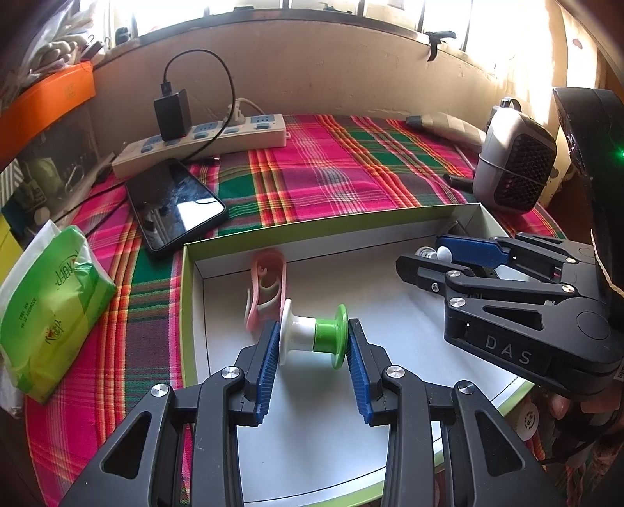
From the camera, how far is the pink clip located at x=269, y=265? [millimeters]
144 millimeters
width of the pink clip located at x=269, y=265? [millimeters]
19 millimeters
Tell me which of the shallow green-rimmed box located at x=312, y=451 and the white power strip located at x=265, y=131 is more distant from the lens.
The white power strip
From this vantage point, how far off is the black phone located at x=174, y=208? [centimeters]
18.7 centimeters
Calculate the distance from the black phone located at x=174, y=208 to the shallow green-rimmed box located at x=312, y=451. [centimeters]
21.2 centimeters
